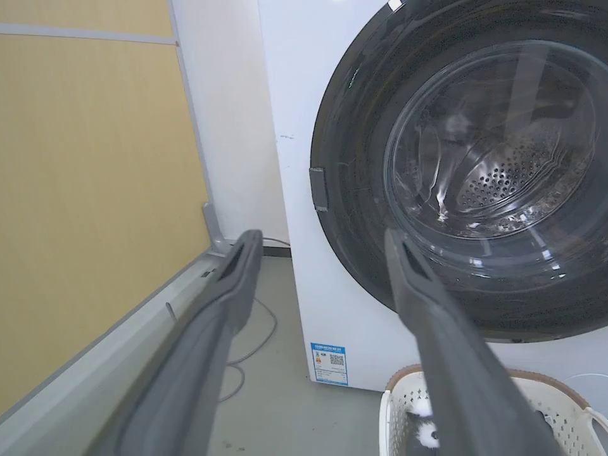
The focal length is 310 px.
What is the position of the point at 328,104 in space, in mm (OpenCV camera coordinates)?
(30, -155, 382)

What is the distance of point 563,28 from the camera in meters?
0.277

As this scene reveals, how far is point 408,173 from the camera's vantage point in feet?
1.484

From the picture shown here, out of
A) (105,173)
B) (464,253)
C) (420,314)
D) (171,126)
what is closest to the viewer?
(420,314)

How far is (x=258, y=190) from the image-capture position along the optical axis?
114.7cm

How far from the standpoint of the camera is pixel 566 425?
425 millimetres

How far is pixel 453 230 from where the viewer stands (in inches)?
18.66

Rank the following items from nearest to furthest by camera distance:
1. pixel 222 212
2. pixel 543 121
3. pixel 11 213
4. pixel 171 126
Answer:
pixel 543 121 < pixel 11 213 < pixel 171 126 < pixel 222 212

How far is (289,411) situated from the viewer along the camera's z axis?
65.8 centimetres

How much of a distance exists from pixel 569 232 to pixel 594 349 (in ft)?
0.676

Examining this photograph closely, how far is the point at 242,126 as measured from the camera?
1.048 m

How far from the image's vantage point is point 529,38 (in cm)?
30.1

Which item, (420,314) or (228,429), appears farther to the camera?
(228,429)

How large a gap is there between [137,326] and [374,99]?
0.941 metres

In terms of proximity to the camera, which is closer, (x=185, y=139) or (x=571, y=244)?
(x=571, y=244)

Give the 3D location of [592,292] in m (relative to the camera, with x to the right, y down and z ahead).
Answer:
(0.388, 0.089, 0.377)

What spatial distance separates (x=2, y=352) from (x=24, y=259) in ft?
0.621

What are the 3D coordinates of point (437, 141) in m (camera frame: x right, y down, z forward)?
(0.190, -0.124, 0.424)

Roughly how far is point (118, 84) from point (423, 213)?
821 mm

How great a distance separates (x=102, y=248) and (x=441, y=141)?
84.2 cm

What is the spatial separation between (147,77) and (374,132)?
2.580ft

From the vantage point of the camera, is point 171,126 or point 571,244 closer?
point 571,244

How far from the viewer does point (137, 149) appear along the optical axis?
89.2cm
